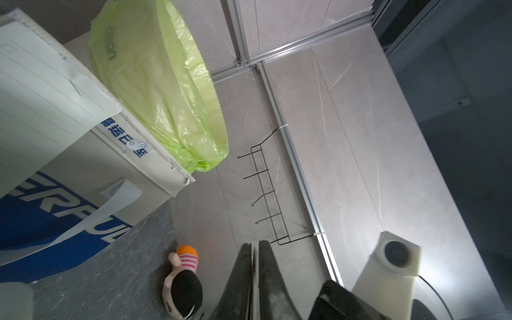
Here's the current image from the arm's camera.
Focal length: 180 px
Q1. What's the forward offset of the lined receipt from the fingertips along the tool axis (centimeters)? Format: JSON
A1. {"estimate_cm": 6.6}

Q2. Give the lateral move that would center the gripper on the lined receipt. Give it in centimeters. Format: JSON Count left as positive.
A2. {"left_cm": 14.1}

